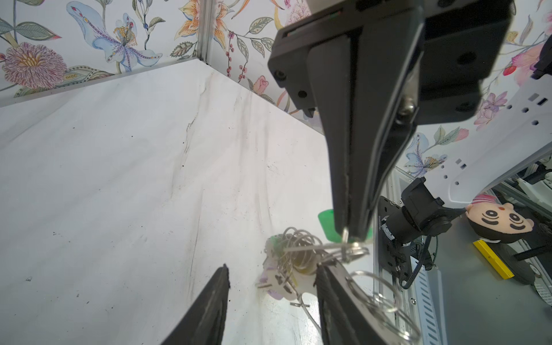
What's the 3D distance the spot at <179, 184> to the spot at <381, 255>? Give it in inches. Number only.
16.6
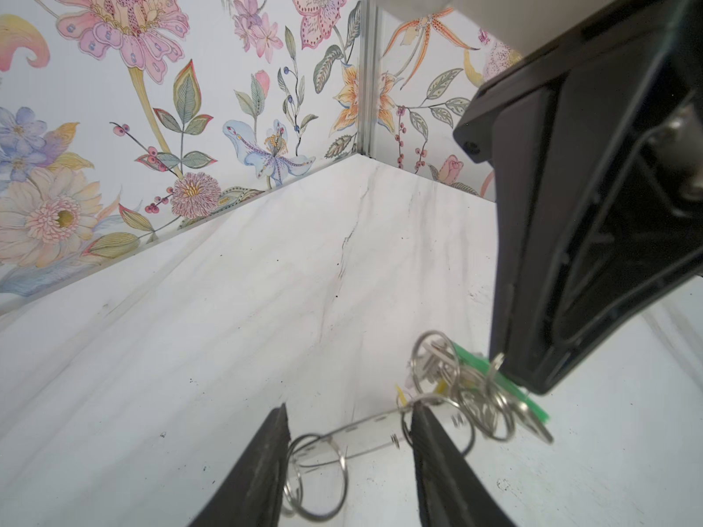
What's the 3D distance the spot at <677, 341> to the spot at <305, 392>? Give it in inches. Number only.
17.4
